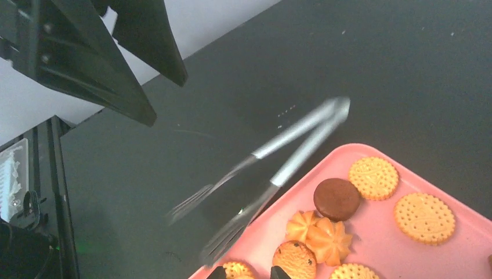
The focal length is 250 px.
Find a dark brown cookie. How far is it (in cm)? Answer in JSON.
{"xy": [337, 196], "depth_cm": 25.2}
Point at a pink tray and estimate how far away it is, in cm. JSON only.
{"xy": [400, 258], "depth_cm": 22.2}
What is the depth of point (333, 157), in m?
0.29
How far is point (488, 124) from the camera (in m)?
0.28
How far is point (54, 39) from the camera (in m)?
0.14
